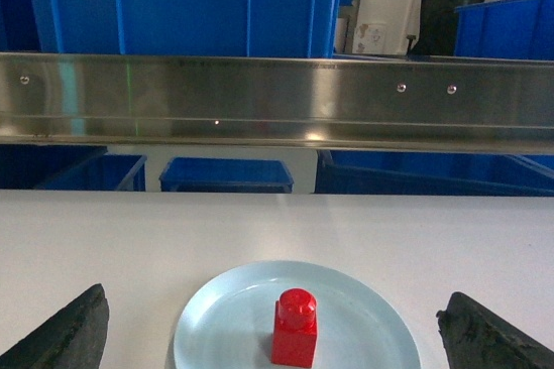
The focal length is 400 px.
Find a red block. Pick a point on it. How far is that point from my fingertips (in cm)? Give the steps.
Where the fingertips would meet: at (272, 300), depth ~ 10.1 cm
Red block: at (295, 328), depth ~ 29.0 cm
Forward = object depth - fingertip depth = 29.0 - 10.1 = 18.9 cm
Right of the fingertips ~ 3.3 cm
Down from the fingertips ~ 6.3 cm
Distance = sqrt(forward**2 + right**2 + down**2) = sqrt(18.9**2 + 3.3**2 + 6.3**2) = 20.2 cm
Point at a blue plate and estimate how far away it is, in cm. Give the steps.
Position in the image: (362, 363)
Edge pixels: (173, 351), (418, 351)
Size in the image = 418 - 173 = 245 px
True size ~ 18.5 cm
Distance from the camera = focal length * true size / size in the image = 400 * 18.5 / 245 = 30.2 cm
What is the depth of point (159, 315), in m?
0.353
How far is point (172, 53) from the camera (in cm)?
42.8
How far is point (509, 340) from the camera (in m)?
0.079
